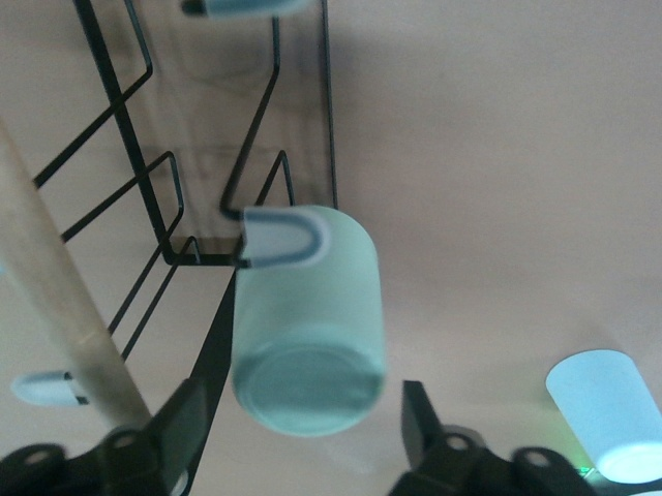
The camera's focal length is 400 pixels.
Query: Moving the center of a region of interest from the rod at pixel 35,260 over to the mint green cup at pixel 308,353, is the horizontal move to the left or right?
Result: right
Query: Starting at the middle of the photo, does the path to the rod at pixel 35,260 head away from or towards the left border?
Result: towards
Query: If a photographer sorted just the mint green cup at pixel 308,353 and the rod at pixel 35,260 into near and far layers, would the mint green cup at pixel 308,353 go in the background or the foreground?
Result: the background
